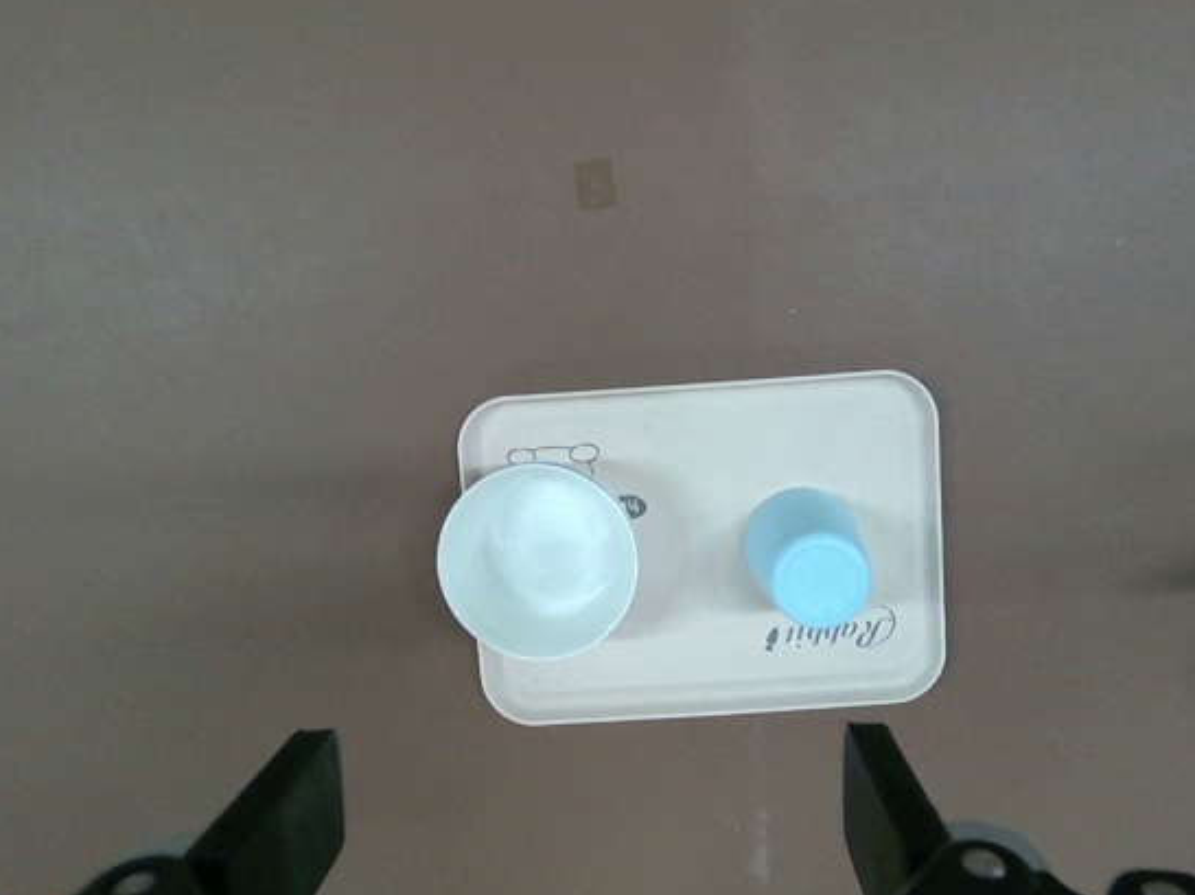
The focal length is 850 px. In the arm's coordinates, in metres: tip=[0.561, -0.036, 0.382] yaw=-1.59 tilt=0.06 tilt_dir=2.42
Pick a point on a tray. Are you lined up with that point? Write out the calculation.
Tray: at (690, 456)
Where the gripper would land: (656, 439)
Error right in the picture ≈ 0.021 m
Error up in the picture ≈ -0.011 m
Picture right, in the arm's axes = (cos(yaw), sin(yaw)) = (cos(-1.59), sin(-1.59)) = (-0.019, -1.000)
Picture up, in the arm's axes = (-sin(yaw), cos(yaw)) = (1.000, -0.019)
Move = error right × picture right + error up × picture up = 0.021 × (-0.019, -1.000) + (-0.011) × (1.000, -0.019) = (-0.011, -0.021) m
New position = tip + move = (0.561, -0.036) + (-0.011, -0.021) = (0.550, -0.057) m
Distance to move = √((-0.011)² + (-0.021)²) = 0.024 m
Lined up (within 0.02 m)? 0.024 ≥ 0.02, so no
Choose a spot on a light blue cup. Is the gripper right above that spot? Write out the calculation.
Light blue cup: at (802, 543)
Where the gripper would land: (656, 439)
Error right in the picture ≈ 0.081 m
Error up in the picture ≈ -0.045 m
Picture right, in the arm's axes = (cos(yaw), sin(yaw)) = (cos(-1.59), sin(-1.59)) = (-0.019, -1.000)
Picture up, in the arm's axes = (-sin(yaw), cos(yaw)) = (1.000, -0.019)
Move = error right × picture right + error up × picture up = 0.081 × (-0.019, -1.000) + (-0.045) × (1.000, -0.019) = (-0.047, -0.080) m
New position = tip + move = (0.561, -0.036) + (-0.047, -0.080) = (0.514, -0.116) m
Distance to move = √((-0.047)² + (-0.080)²) = 0.093 m
Lined up (within 0.02 m)? 0.093 ≥ 0.02, so no
